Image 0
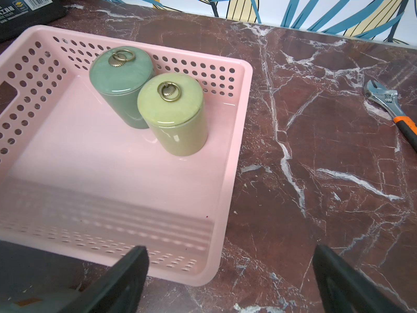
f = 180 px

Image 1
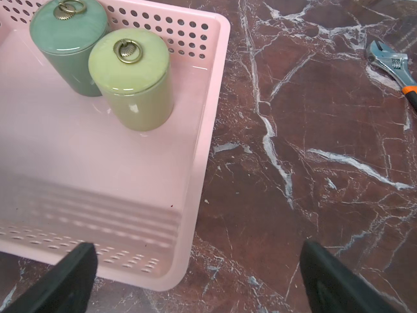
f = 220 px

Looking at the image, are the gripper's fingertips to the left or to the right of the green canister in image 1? right
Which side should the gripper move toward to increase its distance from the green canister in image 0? right
